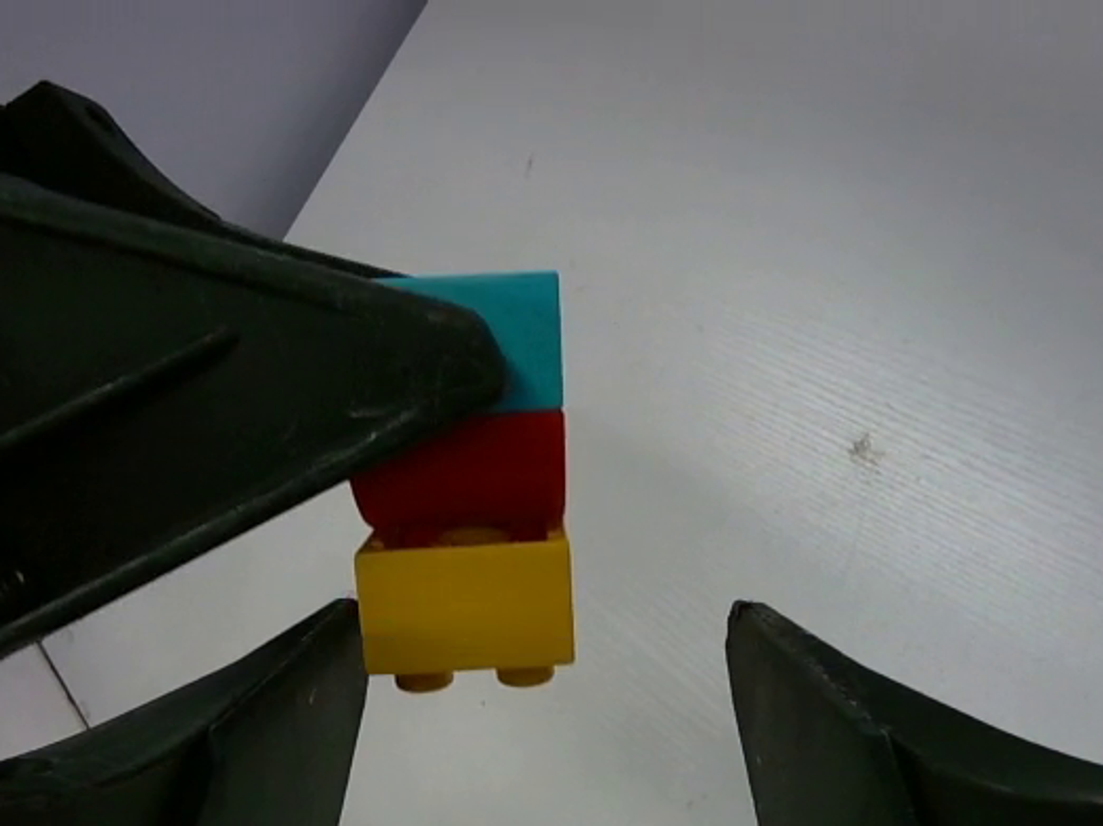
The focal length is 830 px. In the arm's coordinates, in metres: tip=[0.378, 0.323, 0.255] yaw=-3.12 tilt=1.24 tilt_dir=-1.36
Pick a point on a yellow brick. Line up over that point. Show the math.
Yellow brick: pixel (471, 605)
Where the gripper would land: (545, 618)
Error right in the picture ≈ 0.006 m (measured in the arm's xy plane; from this camera angle, the point appears left of the landing spot)
Error up in the picture ≈ -0.004 m
Picture right, in the arm's axes = (cos(yaw), sin(yaw)) = (cos(-3.12), sin(-3.12)) = (-1.000, -0.022)
Picture up, in the arm's axes = (-sin(yaw), cos(yaw)) = (0.022, -1.000)
Move = error right × picture right + error up × picture up = 0.006 × (-1.000, -0.022) + (-0.004) × (0.022, -1.000) = (-0.006, 0.004) m
New position = tip + move = (0.378, 0.323) + (-0.006, 0.004) = (0.372, 0.327) m
Length of the move = √((-0.006)² + 0.004²) = 0.007 m
Lined up already (within 0.02 m)? 0.007 < 0.02, so yes
